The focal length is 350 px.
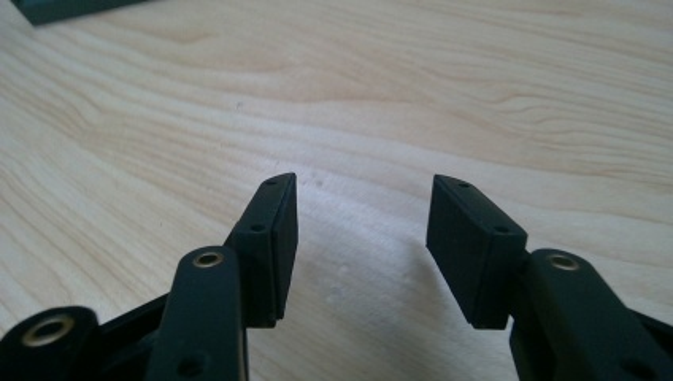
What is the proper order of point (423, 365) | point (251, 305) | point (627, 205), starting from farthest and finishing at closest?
point (627, 205) > point (423, 365) > point (251, 305)

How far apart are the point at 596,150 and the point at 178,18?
0.211m

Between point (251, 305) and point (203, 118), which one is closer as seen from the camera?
point (251, 305)

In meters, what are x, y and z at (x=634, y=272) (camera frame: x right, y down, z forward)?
(0.095, 0.026, 0.109)

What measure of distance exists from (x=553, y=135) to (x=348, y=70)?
91mm

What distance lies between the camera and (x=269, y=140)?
142 mm

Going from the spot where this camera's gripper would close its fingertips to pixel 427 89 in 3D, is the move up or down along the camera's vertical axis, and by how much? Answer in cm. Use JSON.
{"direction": "up", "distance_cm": 5.1}

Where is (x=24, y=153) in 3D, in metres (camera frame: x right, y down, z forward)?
(-0.132, -0.016, 0.146)

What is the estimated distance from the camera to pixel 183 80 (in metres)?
0.163

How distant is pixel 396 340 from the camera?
4.04 inches

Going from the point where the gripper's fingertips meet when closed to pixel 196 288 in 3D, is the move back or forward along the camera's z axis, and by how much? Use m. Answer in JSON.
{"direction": "back", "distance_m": 0.053}

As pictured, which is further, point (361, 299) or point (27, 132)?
point (27, 132)

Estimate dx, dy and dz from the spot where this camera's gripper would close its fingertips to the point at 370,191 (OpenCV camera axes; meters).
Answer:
(0.004, -0.006, 0.016)

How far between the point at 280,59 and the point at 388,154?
2.98 inches

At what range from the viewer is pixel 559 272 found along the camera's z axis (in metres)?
0.064

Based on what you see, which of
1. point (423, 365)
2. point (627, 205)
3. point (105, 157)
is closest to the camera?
point (423, 365)

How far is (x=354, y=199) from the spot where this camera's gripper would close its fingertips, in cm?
1.5

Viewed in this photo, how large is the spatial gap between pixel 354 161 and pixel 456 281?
0.212ft

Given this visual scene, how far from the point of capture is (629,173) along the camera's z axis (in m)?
0.127

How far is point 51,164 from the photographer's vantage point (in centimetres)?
14.2

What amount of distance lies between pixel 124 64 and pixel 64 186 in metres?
0.071

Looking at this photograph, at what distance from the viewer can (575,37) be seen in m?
0.167

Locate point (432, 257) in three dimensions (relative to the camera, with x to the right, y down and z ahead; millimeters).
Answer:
(32, 22, 114)

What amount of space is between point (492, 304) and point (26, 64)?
234mm

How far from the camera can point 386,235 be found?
11.9 centimetres

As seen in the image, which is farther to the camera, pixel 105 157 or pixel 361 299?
pixel 105 157

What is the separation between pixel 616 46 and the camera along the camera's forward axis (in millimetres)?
162
